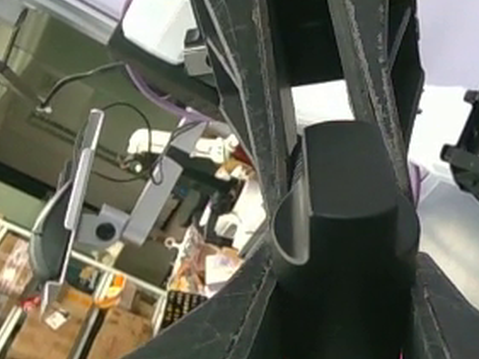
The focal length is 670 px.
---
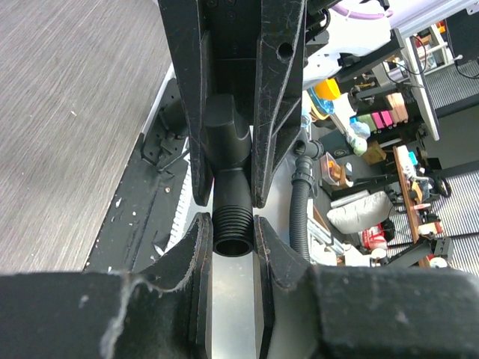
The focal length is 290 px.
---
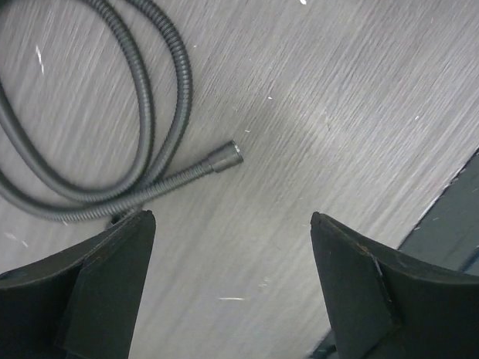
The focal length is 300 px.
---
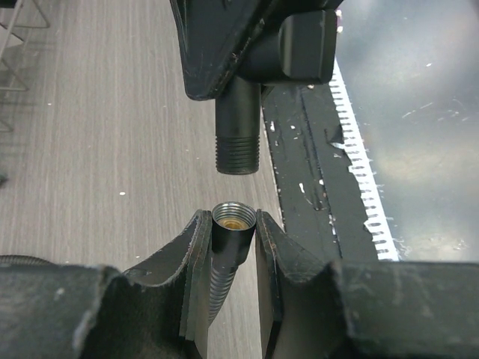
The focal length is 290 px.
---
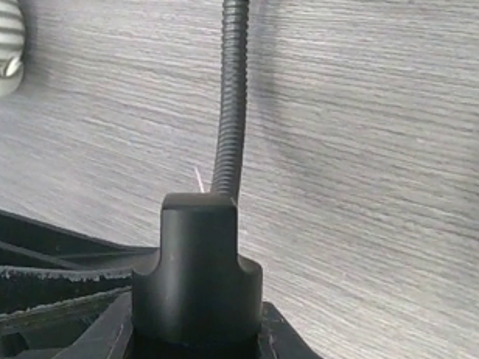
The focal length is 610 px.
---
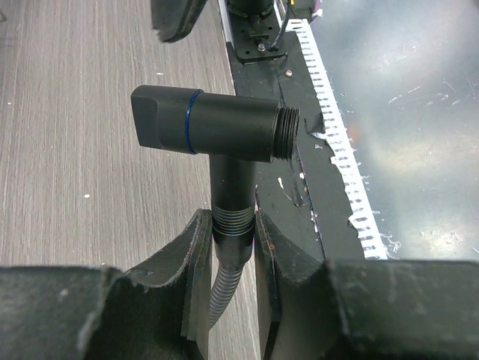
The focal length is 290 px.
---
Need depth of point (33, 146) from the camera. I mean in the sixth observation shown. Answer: 0.350 m.
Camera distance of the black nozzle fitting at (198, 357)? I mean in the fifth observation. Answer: 0.108 m.
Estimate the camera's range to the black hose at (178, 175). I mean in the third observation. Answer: 0.263 m.
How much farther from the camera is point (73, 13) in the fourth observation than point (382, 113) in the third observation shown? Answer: 0.208 m.
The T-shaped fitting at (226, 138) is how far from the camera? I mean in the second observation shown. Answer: 0.142 m.
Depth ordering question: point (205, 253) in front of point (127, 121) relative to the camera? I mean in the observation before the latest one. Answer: Yes.
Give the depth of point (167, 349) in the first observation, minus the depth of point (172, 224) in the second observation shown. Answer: -0.388 m.
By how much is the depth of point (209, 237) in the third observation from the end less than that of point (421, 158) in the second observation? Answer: 4.193 m.
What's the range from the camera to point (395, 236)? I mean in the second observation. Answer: 3.209 m.
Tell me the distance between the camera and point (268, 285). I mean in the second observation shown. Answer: 0.074 m.
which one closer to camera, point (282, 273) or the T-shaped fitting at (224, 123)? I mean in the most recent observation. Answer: Point (282, 273).
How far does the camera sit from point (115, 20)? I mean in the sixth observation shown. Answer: 0.429 m.
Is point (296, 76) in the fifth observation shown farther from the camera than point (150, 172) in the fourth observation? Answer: No.
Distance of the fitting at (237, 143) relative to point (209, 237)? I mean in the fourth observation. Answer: 0.041 m.
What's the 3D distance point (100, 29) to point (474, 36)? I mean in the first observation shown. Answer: 0.428 m.
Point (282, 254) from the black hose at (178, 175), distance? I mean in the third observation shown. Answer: 0.123 m.
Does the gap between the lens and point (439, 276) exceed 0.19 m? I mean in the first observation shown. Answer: No.
